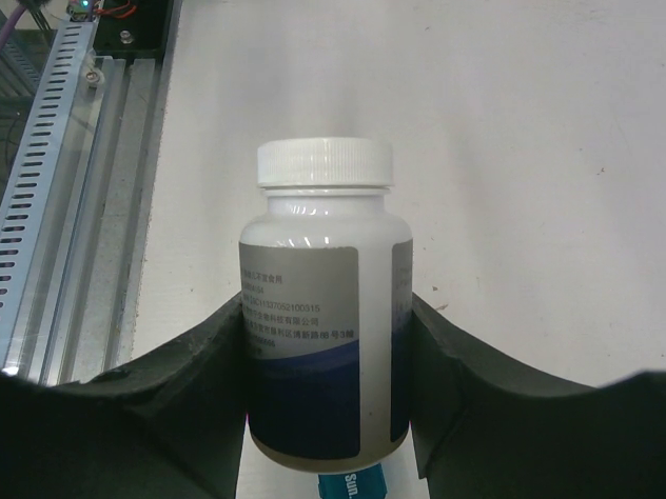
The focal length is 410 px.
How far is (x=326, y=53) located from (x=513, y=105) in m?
0.200

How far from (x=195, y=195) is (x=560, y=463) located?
1.127 feet

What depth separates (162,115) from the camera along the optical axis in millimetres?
391

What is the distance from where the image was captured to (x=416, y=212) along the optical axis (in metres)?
0.354

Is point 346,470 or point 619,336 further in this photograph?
point 619,336

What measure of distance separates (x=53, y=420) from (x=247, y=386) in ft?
0.272

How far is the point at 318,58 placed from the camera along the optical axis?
0.426 m

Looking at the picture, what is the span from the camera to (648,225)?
14.02 inches

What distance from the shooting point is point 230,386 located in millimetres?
108

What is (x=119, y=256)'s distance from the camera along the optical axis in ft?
1.083

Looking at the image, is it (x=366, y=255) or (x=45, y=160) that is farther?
(x=45, y=160)

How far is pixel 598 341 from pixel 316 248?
0.305m

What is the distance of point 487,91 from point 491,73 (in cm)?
2.7

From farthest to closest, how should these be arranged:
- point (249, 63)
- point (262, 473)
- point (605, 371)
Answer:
point (249, 63)
point (605, 371)
point (262, 473)

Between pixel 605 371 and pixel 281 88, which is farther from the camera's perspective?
pixel 281 88

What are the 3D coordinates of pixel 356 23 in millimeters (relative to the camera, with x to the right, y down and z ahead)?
(26, -249, 451)

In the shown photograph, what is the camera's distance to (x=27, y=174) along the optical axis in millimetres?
361

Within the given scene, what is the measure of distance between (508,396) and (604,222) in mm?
369

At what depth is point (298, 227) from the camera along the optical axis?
0.102 metres

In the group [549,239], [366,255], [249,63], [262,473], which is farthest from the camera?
[249,63]

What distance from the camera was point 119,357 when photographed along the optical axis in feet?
0.973

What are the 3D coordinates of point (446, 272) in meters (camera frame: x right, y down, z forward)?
(0.091, 0.018, 0.331)

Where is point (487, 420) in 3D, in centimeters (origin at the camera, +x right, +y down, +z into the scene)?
(2.5, 2.7, 6.5)
